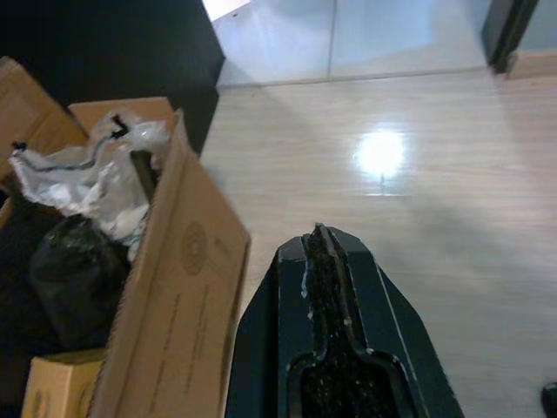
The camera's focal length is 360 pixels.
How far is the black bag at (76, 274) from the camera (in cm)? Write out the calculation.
Actual size ≈ 13.9 cm
Endpoints: (57, 335), (93, 225)
Size in the image = sqrt((93 - 57)^2 + (335 - 225)^2) = 116 px
Distance = focal length * actual size / size in the image = 360 * 13.9 / 116 = 43.1 cm
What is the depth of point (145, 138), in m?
0.413
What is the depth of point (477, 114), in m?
0.848
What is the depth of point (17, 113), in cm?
44.8
